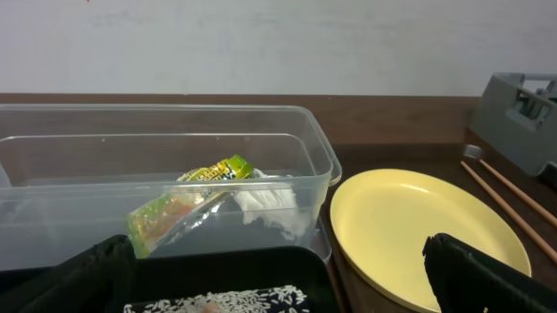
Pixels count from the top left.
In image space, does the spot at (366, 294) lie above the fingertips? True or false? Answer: False.
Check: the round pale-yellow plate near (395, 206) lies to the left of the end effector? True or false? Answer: False.
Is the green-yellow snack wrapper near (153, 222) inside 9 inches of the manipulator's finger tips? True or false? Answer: True.
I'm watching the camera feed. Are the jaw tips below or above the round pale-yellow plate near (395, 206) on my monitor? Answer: Below.
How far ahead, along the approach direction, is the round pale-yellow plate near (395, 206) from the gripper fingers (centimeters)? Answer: ~21.5 centimeters.
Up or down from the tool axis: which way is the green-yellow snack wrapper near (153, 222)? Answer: Down.
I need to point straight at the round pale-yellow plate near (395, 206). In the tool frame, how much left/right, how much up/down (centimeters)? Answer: 13.4 centimeters to the right and 15.0 centimeters down.
